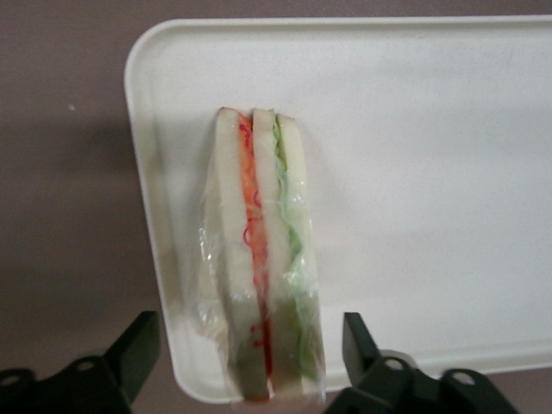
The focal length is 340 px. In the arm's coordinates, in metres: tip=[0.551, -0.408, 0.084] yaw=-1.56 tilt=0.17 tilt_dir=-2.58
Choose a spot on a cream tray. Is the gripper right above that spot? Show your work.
Cream tray: pixel (448, 172)
Spot straight below the gripper: (253, 318)
Gap right in the image: about 0.139 m
Gap up in the image: about 0.054 m
Image right, in the arm's axes = (cos(yaw), sin(yaw)) = (cos(-1.56), sin(-1.56)) = (0.011, -1.000)
Image up, in the arm's axes = (-sin(yaw), cos(yaw)) = (1.000, 0.011)
Move = gap right * image right + gap up * image up = 0.139 * (0.011, -1.000) + 0.054 * (1.000, 0.011) = (0.056, -0.138) m
New position = tip + move = (0.551, -0.408) + (0.056, -0.138) = (0.607, -0.546) m
Distance to move = sqrt(0.056^2 + (-0.138)^2) = 0.149 m
Lined up (within 0.02 m)? 0.149 >= 0.02, so no
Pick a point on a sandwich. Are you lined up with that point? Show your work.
Sandwich: pixel (263, 276)
Spot straight below the gripper: (253, 318)
Gap right in the image: about 0.005 m
Gap up in the image: about 0.029 m
Image right, in the arm's axes = (cos(yaw), sin(yaw)) = (cos(-1.56), sin(-1.56)) = (0.011, -1.000)
Image up, in the arm's axes = (-sin(yaw), cos(yaw)) = (1.000, 0.011)
Move = gap right * image right + gap up * image up = 0.005 * (0.011, -1.000) + 0.029 * (1.000, 0.011) = (0.029, -0.005) m
New position = tip + move = (0.551, -0.408) + (0.029, -0.005) = (0.580, -0.413) m
Distance to move = sqrt(0.029^2 + (-0.005)^2) = 0.029 m
Lined up (within 0.02 m)? 0.029 >= 0.02, so no
